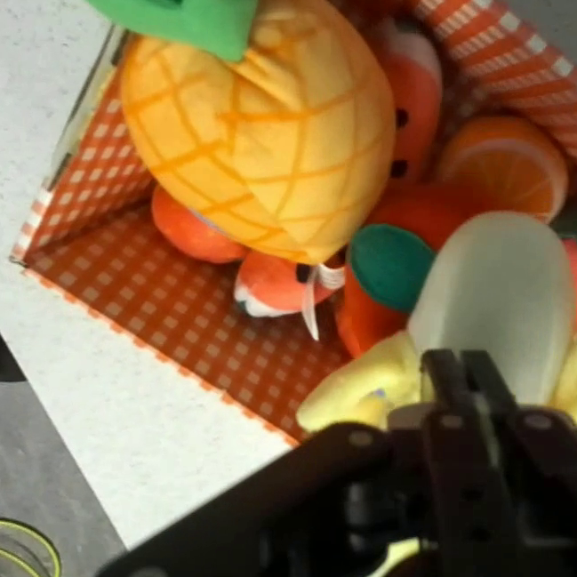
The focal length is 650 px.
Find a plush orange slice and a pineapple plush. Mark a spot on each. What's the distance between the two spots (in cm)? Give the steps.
Plush orange slice: pixel (508, 163), depth ≈ 24.6 cm
Pineapple plush: pixel (260, 132), depth ≈ 18.0 cm
Offset across the image ≈ 8.7 cm
Depth offset = 24.6 - 18.0 = 6.6 cm
Distance = √(offset across the image² + depth offset²) = √(8.7² + 6.6²) = 10.9 cm
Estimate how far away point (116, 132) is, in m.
0.221
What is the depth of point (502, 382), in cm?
14.7
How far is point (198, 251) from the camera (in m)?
0.275
